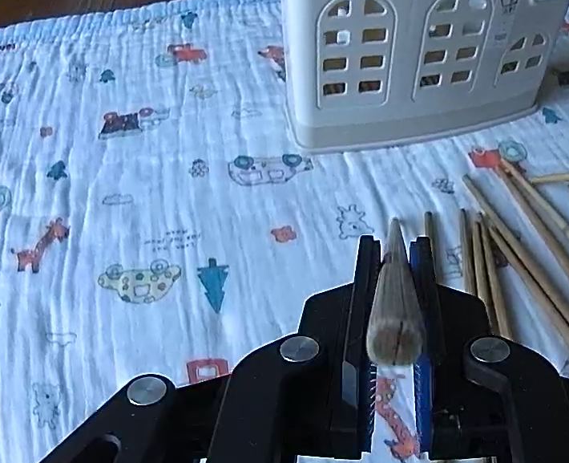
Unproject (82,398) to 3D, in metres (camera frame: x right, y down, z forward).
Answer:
(-0.112, 0.094, 0.244)

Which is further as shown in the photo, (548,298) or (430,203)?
(430,203)

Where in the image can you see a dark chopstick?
(393,305)

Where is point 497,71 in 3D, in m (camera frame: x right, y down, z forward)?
(0.139, -0.103, 0.291)

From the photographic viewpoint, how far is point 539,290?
25.1 centimetres

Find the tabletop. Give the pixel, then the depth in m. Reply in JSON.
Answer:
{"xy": [86, 187], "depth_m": 0.324}

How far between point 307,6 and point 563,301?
21.5 cm

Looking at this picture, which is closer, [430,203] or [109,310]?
[109,310]

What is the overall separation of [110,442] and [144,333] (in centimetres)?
20.7

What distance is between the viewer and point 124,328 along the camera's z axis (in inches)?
10.42

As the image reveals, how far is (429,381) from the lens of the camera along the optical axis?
0.074 meters

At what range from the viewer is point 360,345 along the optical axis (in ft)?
0.270

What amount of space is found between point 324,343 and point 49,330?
0.237 m

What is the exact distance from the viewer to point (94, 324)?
10.50 inches

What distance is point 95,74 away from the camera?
0.391m

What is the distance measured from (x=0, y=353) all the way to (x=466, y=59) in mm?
339

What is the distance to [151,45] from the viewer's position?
16.07 inches

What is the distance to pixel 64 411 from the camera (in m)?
0.239

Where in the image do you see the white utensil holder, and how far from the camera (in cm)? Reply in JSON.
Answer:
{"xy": [421, 26], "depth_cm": 25.0}

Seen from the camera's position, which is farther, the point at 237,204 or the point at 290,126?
the point at 290,126

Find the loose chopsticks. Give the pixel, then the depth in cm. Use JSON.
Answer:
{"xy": [560, 291], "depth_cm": 25.3}
